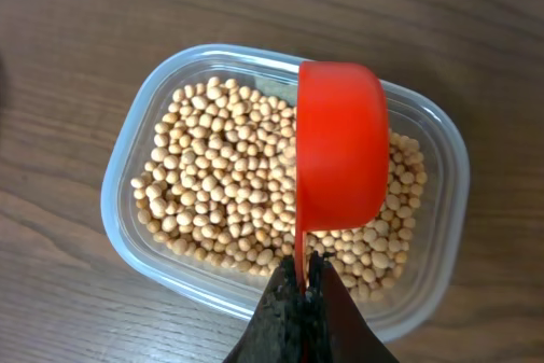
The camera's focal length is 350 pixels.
<question>L/R offset to the scoop from the tips?</question>
<answer>Right by 0.014 m</answer>
<question>Going by the picture from the wrist, should the gripper shift up or shift down to point at the scoop?
1: up 2: down</question>
<answer>1</answer>
<question>Would you say the bowl near (228, 289) is less than 0.034 m from the gripper's fingertips?
1: No 2: Yes</question>
<answer>1</answer>
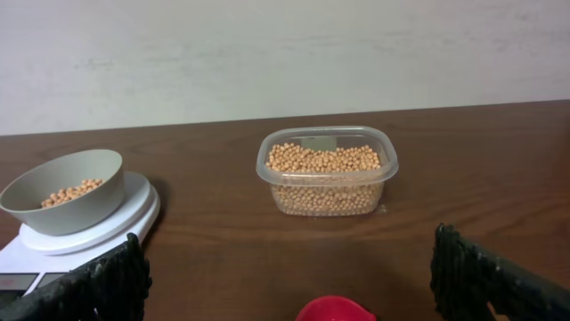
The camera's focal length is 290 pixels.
<question>L/R offset to the bowl near (68, 218) from the tips?
1: right by 0.215 m 2: left by 0.215 m</question>
<answer>2</answer>
<question>Going by the picture from the wrist, should the gripper shift up or shift down to point at the red scoop?
1: up 2: down</question>
<answer>2</answer>
<question>Would you say the scale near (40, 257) is less than 0.5 m from the gripper's fingertips?
1: No 2: Yes</question>
<answer>2</answer>
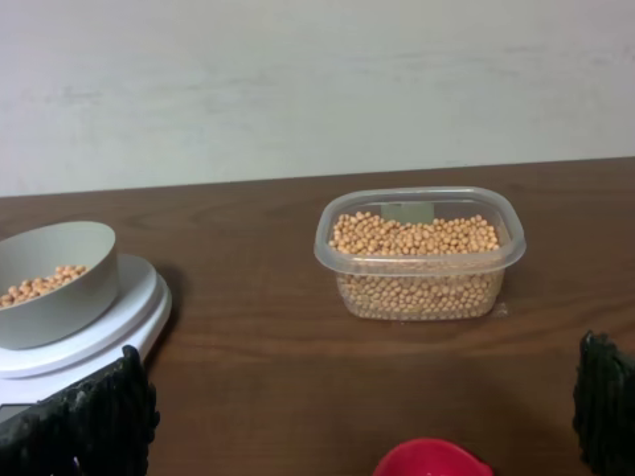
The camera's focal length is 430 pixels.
<question>L/R offset to the bowl near (37, 321) from the tips?
1: right by 0.214 m 2: left by 0.214 m</question>
<answer>2</answer>
<question>Going by the picture from the wrist, should the gripper shift up or shift down to point at the red scoop?
1: up 2: down</question>
<answer>2</answer>
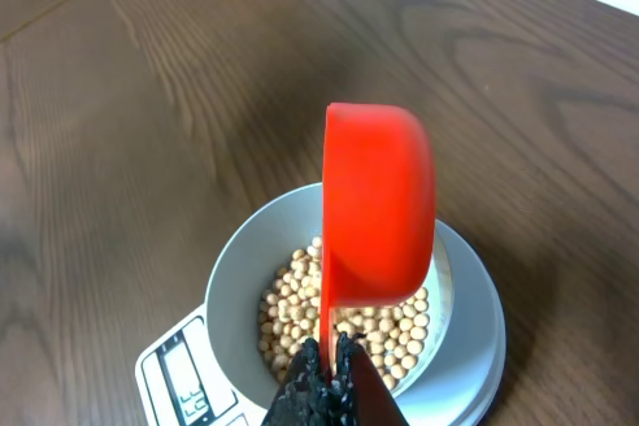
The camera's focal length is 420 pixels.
<question>L/R offset to the scoop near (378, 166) from the tips?</question>
<answer>Right by 0.015 m</answer>
<question>Going by the picture from the wrist, should the gripper shift up or shift down to point at the scoop?
1: down 2: up</question>
<answer>2</answer>
